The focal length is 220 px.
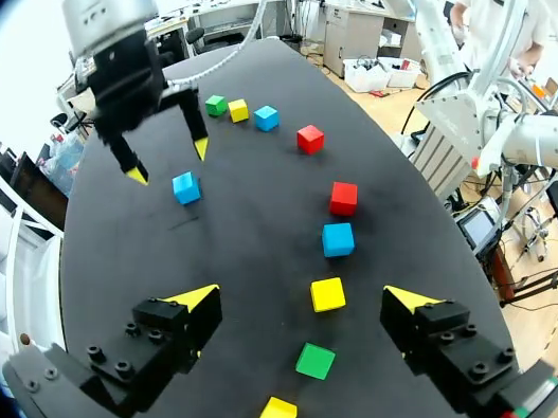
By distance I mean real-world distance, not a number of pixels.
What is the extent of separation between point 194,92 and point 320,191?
20.9cm

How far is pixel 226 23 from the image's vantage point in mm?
1976

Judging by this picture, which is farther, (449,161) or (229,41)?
(229,41)

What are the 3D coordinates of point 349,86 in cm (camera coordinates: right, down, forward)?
(61.6, -111.3, 171.8)

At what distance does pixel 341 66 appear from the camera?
170.5cm

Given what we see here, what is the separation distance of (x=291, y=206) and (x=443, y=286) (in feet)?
0.773

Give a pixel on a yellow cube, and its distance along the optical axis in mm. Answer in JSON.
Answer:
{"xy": [328, 293], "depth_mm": 210}

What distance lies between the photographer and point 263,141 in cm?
36.4

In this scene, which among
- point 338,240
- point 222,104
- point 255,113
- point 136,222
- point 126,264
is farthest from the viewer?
point 222,104

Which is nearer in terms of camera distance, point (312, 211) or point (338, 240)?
point (338, 240)

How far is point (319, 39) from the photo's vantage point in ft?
6.535

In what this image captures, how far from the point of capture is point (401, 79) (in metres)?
1.668

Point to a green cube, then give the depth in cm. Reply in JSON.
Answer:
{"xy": [316, 360], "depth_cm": 17.8}

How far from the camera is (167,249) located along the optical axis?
0.278 metres

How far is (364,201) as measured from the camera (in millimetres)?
294

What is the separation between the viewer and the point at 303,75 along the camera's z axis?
1.567 feet

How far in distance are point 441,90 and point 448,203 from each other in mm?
802

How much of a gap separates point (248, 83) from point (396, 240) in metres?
0.466

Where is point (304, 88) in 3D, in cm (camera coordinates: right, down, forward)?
(5.2, -27.0, 44.5)
